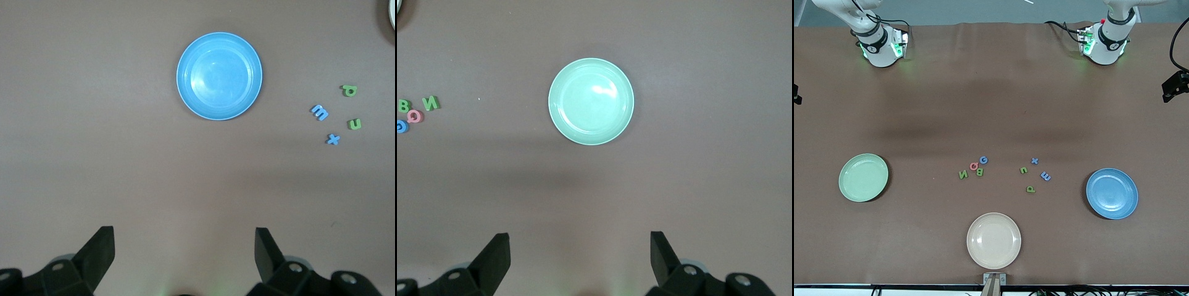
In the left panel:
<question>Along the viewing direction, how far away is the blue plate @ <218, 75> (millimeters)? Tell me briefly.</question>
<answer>The depth of the blue plate @ <218, 75> is 574 mm.</answer>
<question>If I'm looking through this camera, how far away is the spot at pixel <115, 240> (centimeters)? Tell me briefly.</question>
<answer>The z-distance from the camera to the spot at pixel <115, 240> is 67.4 cm.</answer>
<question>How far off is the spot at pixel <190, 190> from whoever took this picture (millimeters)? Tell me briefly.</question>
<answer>From where the picture was taken, the spot at pixel <190, 190> is about 633 mm away.</answer>
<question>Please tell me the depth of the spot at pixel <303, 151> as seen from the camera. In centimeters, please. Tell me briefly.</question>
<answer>The distance between the lens and the spot at pixel <303, 151> is 59.9 cm.</answer>
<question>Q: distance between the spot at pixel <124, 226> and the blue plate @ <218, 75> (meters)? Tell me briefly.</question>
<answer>Between the spot at pixel <124, 226> and the blue plate @ <218, 75>, the distance is 0.476 m.</answer>
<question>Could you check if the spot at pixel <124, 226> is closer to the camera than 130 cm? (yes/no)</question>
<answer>Yes</answer>
